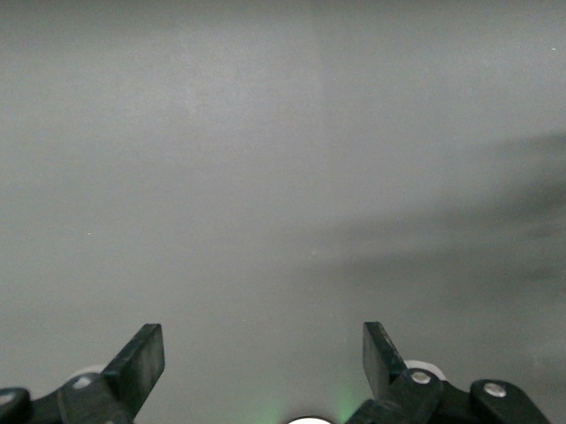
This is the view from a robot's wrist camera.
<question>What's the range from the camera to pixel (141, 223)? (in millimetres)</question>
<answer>Approximately 602 millimetres.</answer>
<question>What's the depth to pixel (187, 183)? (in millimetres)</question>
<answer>Depth: 587 millimetres.</answer>
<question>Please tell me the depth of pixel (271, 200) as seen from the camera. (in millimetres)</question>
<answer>Depth: 591 millimetres.</answer>
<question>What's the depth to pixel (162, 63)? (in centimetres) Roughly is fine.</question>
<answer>That's 55 centimetres.</answer>
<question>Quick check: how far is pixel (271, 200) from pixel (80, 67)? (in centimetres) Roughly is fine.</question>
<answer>About 38 centimetres, straight-line.</answer>
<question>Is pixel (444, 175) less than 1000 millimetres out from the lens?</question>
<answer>Yes.</answer>
